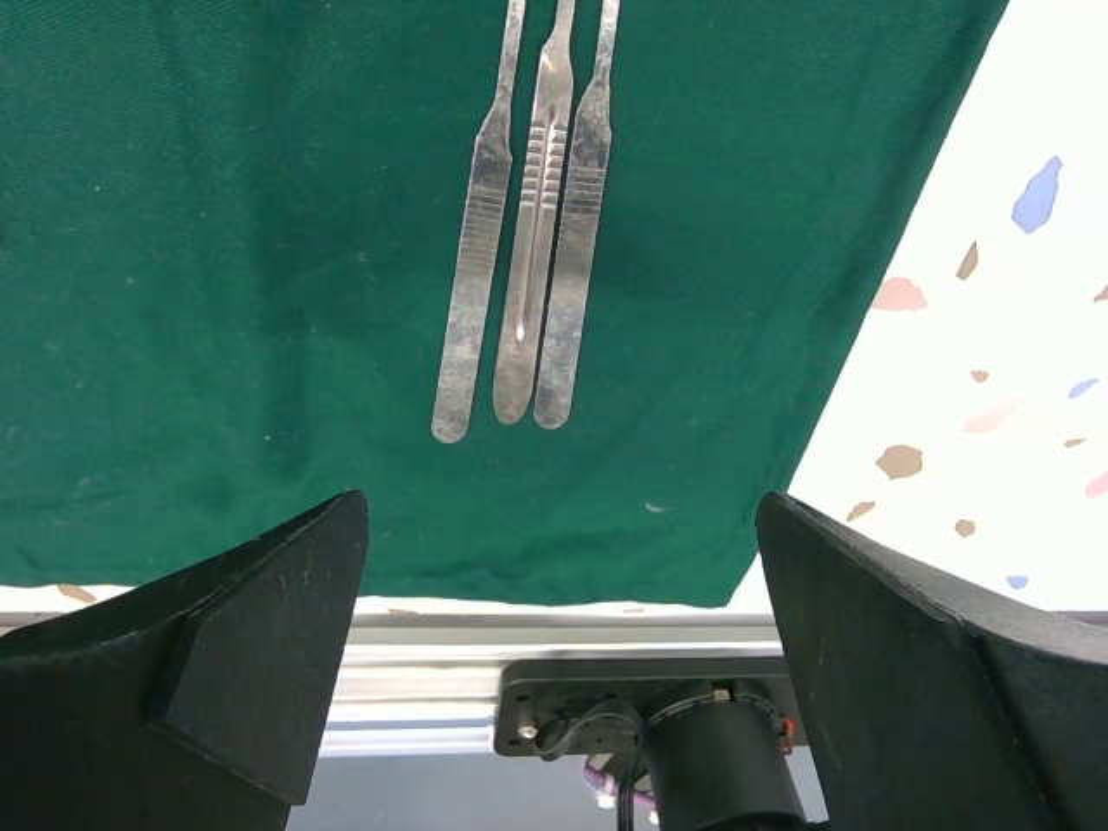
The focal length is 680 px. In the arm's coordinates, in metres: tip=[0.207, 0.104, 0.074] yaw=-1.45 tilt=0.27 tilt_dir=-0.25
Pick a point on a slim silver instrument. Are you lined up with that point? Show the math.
Slim silver instrument: pixel (490, 172)
Where the gripper would land: (541, 358)
Error right in the picture ≈ -0.011 m
Error up in the picture ≈ 0.056 m
Picture right, in the arm's axes = (cos(yaw), sin(yaw)) = (cos(-1.45), sin(-1.45)) = (0.121, -0.993)
Picture up, in the arm's axes = (-sin(yaw), cos(yaw)) = (0.993, 0.121)
Move = error right × picture right + error up × picture up = -0.011 × (0.121, -0.993) + 0.056 × (0.993, 0.121) = (0.054, 0.018) m
Target = tip + move = (0.207, 0.104) + (0.054, 0.018) = (0.261, 0.122) m
Length of the move = √(0.054² + 0.018²) = 0.057 m
Lined up (within 0.02 m)? 0.057 ≥ 0.02, so no
